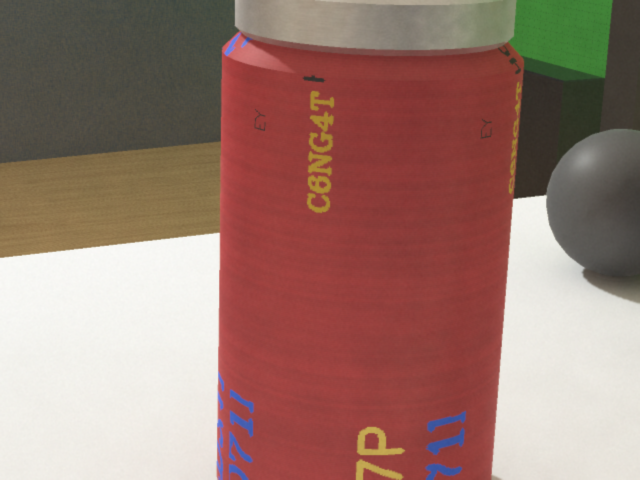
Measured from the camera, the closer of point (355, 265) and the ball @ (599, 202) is point (355, 265).
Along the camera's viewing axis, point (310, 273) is 13.8 inches out.
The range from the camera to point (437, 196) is 13.6 inches.
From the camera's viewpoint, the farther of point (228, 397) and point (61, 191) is point (61, 191).
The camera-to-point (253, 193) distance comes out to 14.0 inches.
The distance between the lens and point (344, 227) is 13.5 inches.
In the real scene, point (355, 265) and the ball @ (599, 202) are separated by 10.4 inches, point to point.
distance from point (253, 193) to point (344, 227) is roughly 1.1 inches
